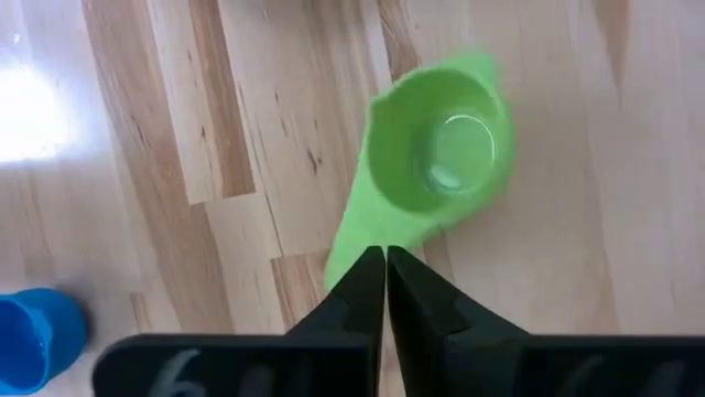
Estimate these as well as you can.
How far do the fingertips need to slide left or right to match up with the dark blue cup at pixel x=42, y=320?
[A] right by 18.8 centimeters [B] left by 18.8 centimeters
B
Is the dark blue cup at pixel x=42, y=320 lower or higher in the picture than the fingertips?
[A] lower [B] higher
A
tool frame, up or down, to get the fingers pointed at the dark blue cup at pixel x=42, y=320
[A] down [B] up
A
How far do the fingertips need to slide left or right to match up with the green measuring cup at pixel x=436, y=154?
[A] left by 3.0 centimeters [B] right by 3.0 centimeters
B
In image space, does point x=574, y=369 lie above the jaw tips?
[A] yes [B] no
B
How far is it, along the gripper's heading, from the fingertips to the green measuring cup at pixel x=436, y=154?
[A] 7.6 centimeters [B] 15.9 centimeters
A
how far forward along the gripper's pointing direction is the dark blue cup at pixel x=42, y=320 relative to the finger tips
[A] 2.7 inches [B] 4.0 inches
A
